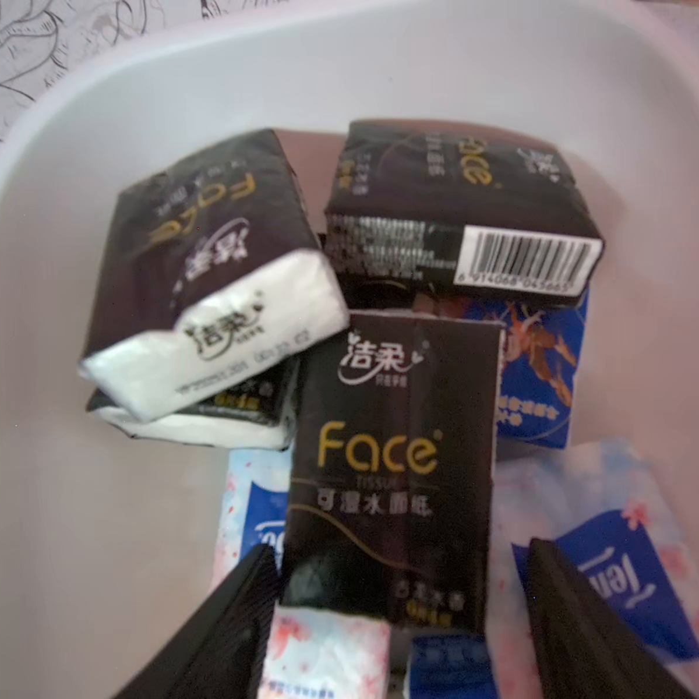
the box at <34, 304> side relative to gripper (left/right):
left
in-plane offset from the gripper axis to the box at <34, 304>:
left by 3.3 in, up by 2.2 in
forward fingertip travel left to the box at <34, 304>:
0.8 in
